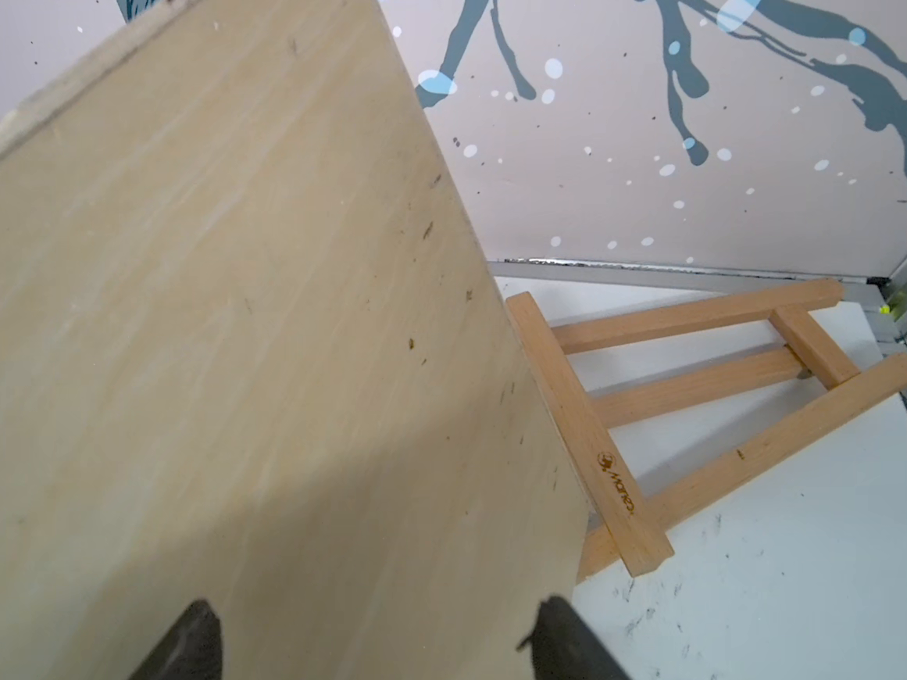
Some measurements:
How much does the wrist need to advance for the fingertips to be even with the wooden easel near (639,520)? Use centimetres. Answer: The wooden easel near (639,520) is 16.0 centimetres ahead.
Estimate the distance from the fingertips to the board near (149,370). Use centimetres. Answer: About 6.0 centimetres.
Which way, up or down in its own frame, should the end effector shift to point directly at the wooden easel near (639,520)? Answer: It's down in the gripper's frame.
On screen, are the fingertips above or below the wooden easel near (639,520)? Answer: The fingertips appear below the wooden easel near (639,520) in the image.
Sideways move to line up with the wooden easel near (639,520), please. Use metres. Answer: Probably 0.147 metres to the right.
